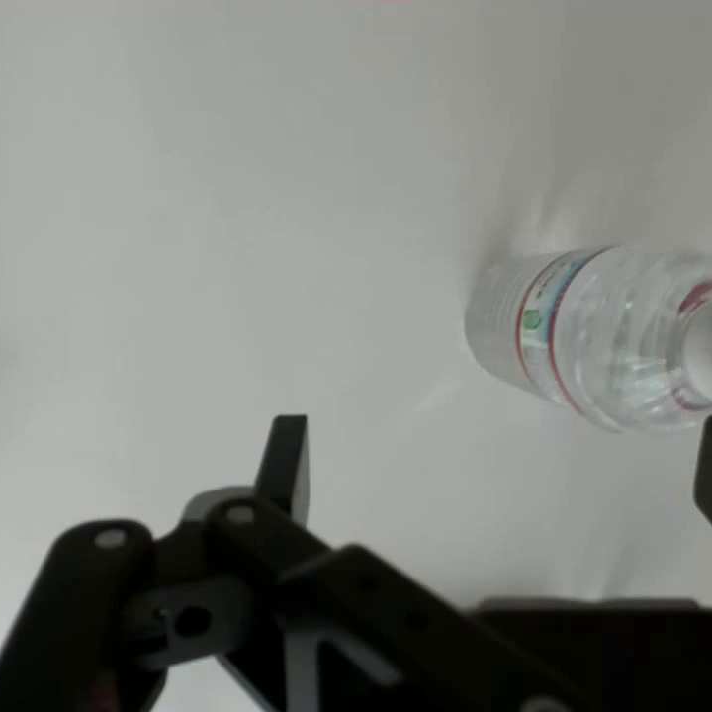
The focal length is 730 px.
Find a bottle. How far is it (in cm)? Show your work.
Pixel: (635, 332)
Edges: (633, 246), (633, 430)
Size in pixels = 430 − 246 = 184 px
Physical size ≈ 5.7 cm
Distance from the camera = focal length × physical size / size in pixels = 730 × 5.7 / 184 = 22.6 cm
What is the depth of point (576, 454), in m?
0.388
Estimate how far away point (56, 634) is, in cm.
8.8
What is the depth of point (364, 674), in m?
0.084
